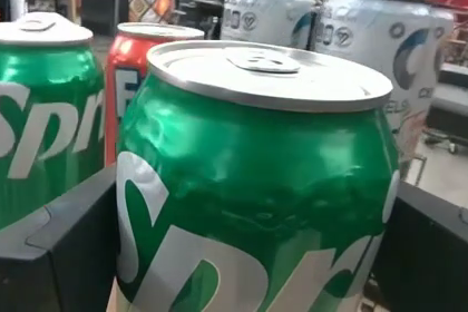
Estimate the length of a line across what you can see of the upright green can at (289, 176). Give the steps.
Real size ≈ 5.6 cm
Endpoints: (117, 176), (399, 176)
Size in pixels = 399 − 117 = 282 px
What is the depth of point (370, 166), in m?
0.064
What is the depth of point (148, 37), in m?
0.206
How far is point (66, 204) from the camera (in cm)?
7.5
